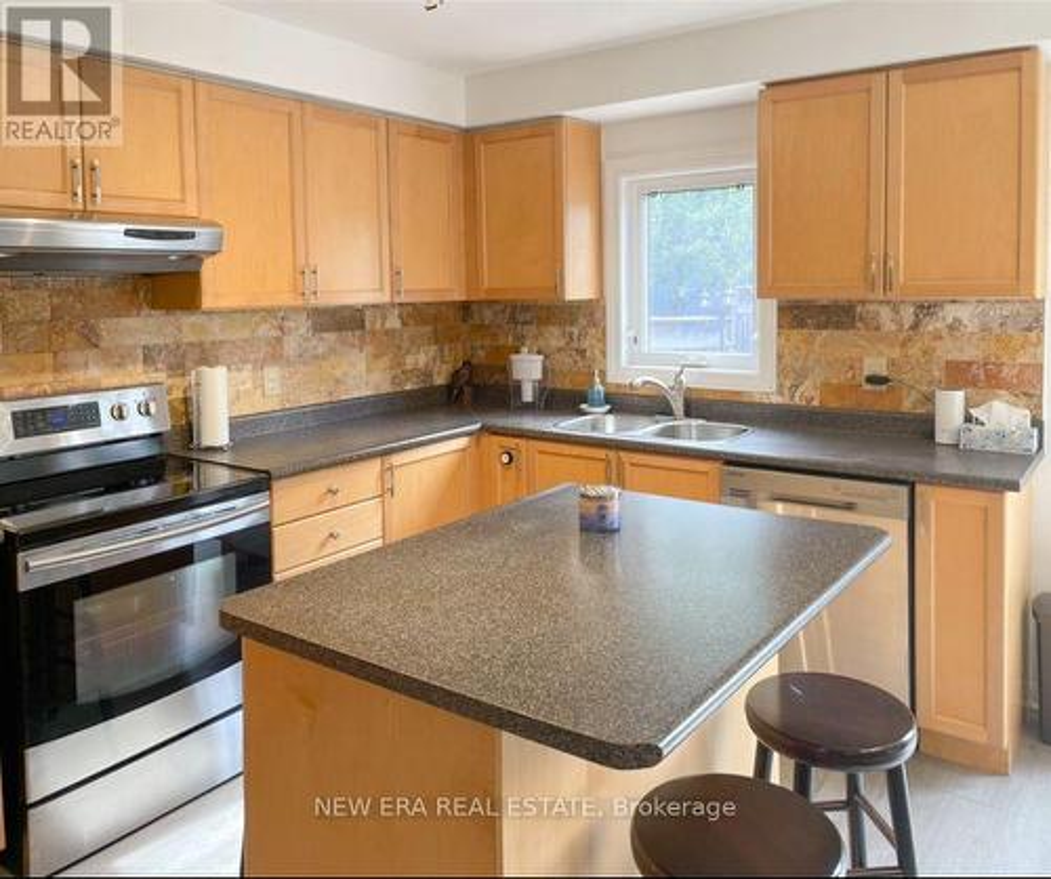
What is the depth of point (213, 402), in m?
3.148
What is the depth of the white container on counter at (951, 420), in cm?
305.5
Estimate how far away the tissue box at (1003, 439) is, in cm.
292.0
